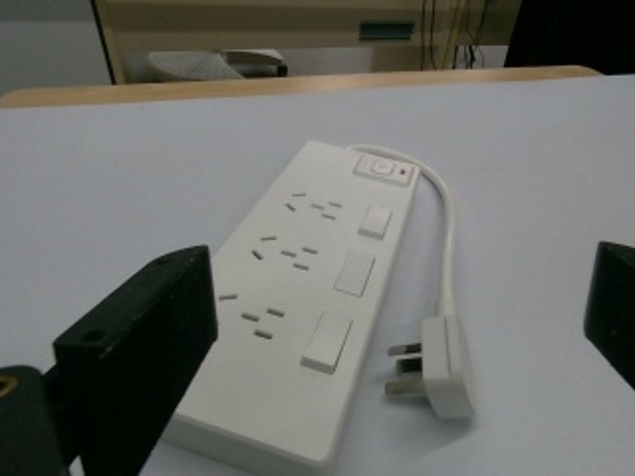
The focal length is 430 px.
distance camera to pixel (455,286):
24.6cm
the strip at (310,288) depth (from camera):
20.5cm
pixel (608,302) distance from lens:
8.4cm
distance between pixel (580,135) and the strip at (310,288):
36.5cm
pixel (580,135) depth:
41.5cm
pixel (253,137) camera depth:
36.4cm
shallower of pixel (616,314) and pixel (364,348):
pixel (616,314)
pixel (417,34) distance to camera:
154.2cm
